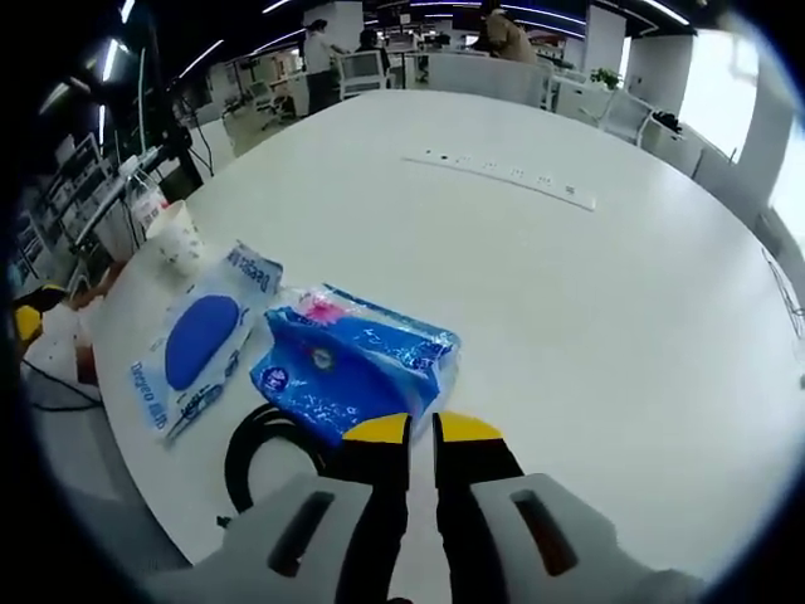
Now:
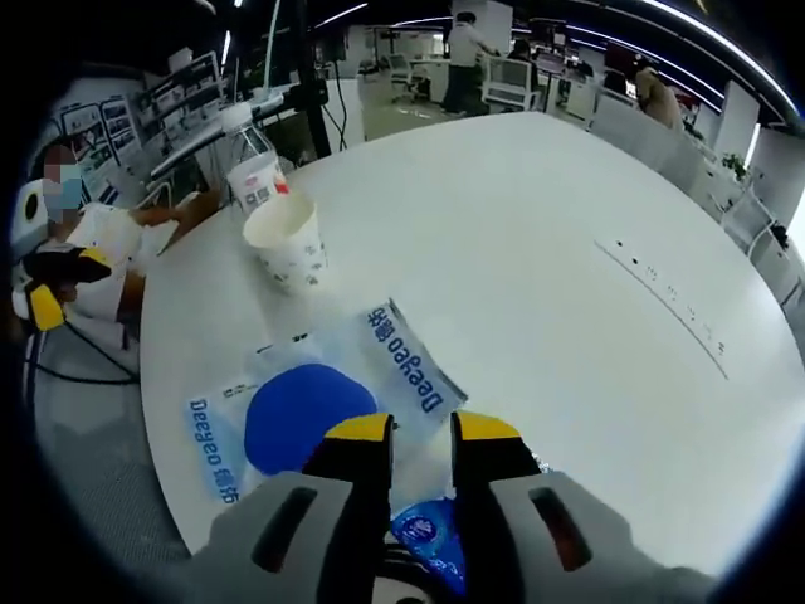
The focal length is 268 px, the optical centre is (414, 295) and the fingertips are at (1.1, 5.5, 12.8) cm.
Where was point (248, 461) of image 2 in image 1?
[170, 386]
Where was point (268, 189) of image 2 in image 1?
[157, 209]
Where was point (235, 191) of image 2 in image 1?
[137, 217]
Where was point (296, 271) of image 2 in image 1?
[181, 248]
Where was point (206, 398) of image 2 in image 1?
[141, 360]
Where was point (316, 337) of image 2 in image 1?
[199, 284]
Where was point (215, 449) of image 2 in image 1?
[149, 389]
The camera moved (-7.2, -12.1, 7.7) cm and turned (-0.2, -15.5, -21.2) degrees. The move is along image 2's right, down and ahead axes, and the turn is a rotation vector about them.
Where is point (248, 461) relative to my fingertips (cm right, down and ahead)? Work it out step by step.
In image 1: (170, 386)
Lens distortion: too large to triangulate
Depth ≈ 14.4 cm
Right of the camera ≈ -12.6 cm
Down from the camera ≈ 12.6 cm
Offset = (right, down, depth) - fingertips = (-12.6, 12.6, 14.4) - (1.1, 5.5, 12.8) = (-13.7, 7.1, 1.6) cm
Between the fingers? no
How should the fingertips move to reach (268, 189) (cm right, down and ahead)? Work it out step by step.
In image 1: (157, 209)
Lens distortion: too large to triangulate
Depth ≈ 21.3 cm
Right of the camera ≈ -13.9 cm
Down from the camera ≈ -10.1 cm
Offset = (right, down, depth) - fingertips = (-13.9, -10.1, 21.3) - (1.1, 5.5, 12.8) = (-15.0, -15.6, 8.5) cm
Between the fingers? no
